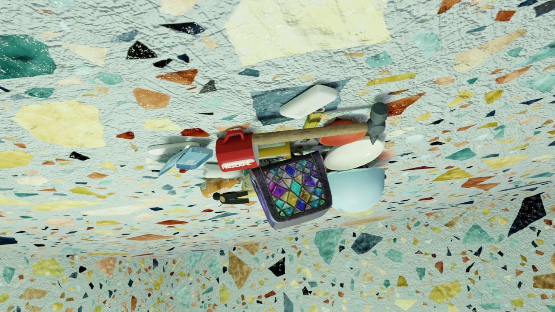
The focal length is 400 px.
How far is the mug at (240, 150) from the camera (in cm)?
102.8
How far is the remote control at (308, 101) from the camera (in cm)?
87.4
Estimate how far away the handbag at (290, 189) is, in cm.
114.1
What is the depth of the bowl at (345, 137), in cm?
104.7
